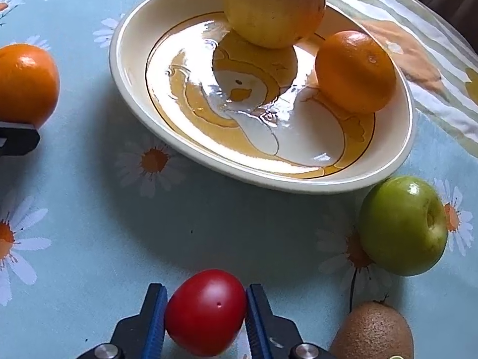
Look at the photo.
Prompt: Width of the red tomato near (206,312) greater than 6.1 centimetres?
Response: No

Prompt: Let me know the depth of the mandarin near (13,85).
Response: 11.6 centimetres or so.

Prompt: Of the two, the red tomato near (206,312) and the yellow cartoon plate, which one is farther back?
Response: The yellow cartoon plate lies farther out.

